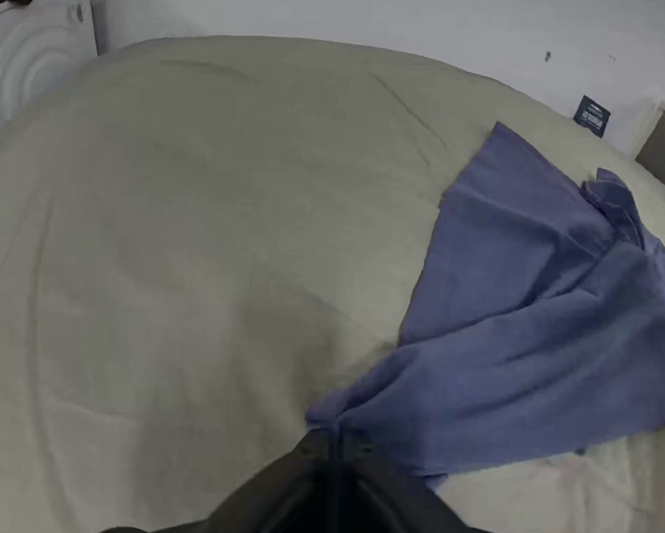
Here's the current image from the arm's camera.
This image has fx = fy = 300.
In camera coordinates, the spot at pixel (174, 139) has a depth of 8.8 inches.
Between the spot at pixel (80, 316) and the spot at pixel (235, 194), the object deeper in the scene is the spot at pixel (235, 194).
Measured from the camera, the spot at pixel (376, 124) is 11.0 inches away.
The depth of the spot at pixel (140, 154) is 8.2 inches.
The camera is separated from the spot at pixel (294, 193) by 7.4 inches.
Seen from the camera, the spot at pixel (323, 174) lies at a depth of 8.1 inches.
